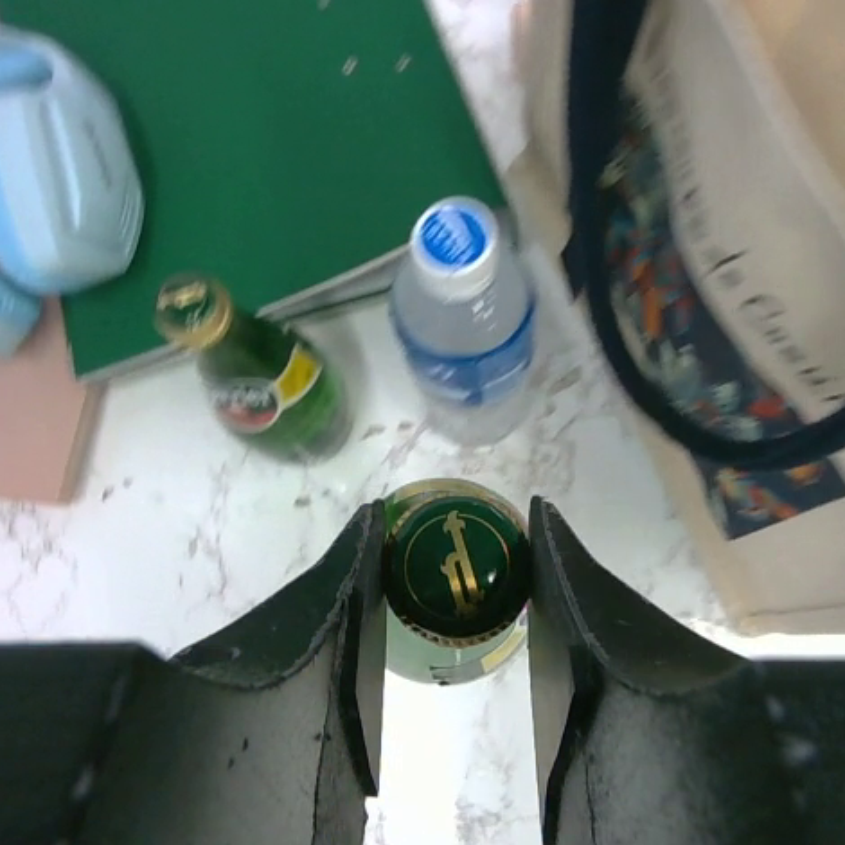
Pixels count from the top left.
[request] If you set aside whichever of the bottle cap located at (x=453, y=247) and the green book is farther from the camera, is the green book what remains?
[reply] No
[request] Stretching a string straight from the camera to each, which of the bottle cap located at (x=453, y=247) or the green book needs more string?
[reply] The green book
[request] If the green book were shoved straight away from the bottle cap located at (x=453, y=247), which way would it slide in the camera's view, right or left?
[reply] Left
